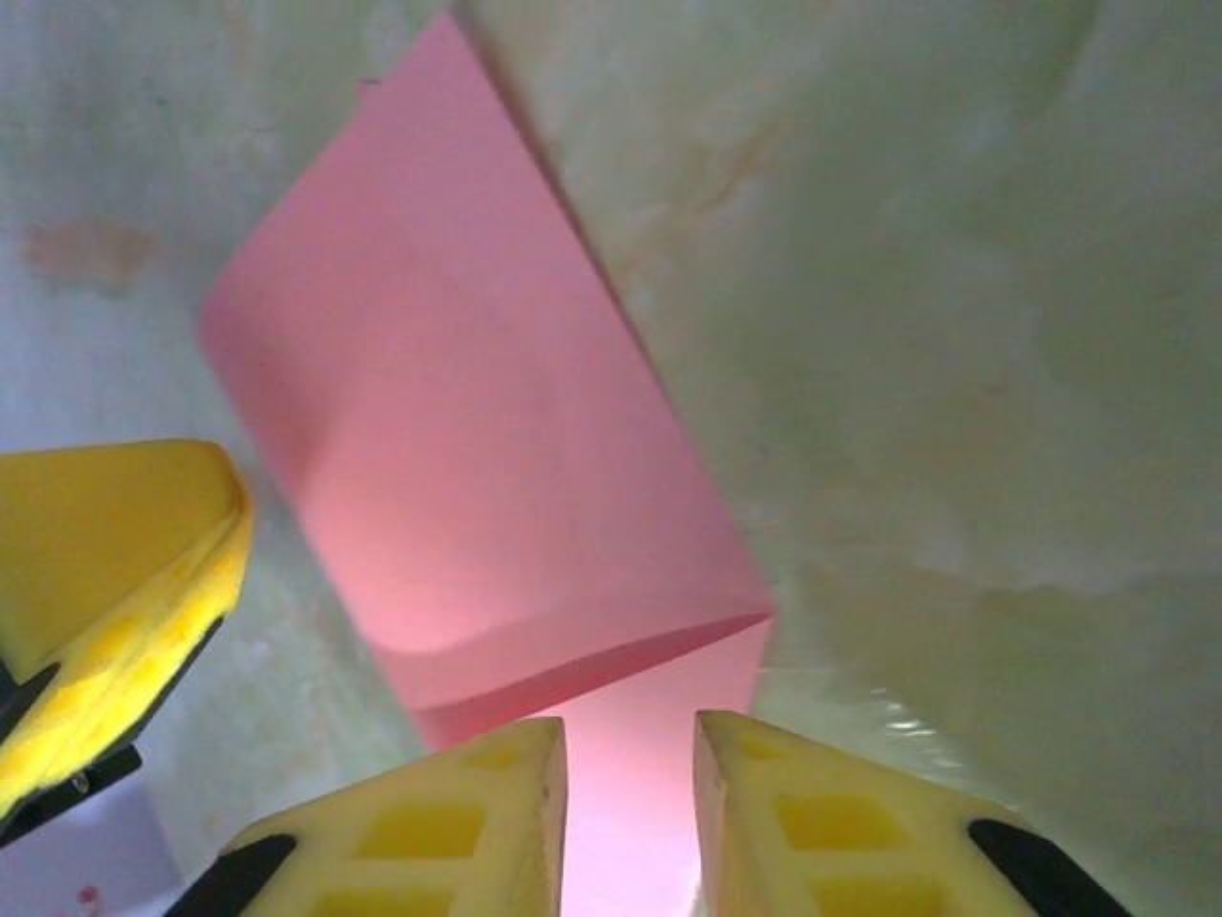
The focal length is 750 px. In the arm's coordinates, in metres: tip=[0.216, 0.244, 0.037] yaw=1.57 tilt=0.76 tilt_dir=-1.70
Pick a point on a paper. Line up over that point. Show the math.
Paper: at (430, 363)
Where the gripper would land: (745, 662)
Error right in the picture ≈ -0.071 m
Error up in the picture ≈ 0.037 m
Picture right, in the arm's axes = (cos(yaw), sin(yaw)) = (cos(1.57), sin(1.57)) = (0.001, 1.000)
Picture up, in the arm's axes = (-sin(yaw), cos(yaw)) = (-1.000, 0.001)
Move = error right × picture right + error up × picture up = -0.071 × (0.001, 1.000) + 0.037 × (-1.000, 0.001) = (-0.037, -0.071) m
Goal = tip + move = (0.216, 0.244) + (-0.037, -0.071) = (0.179, 0.173) m
Distance to move = √((-0.037)² + (-0.071)²) = 0.080 m
Lined up to begin with (within 0.02 m)? 0.080 ≥ 0.02, so no
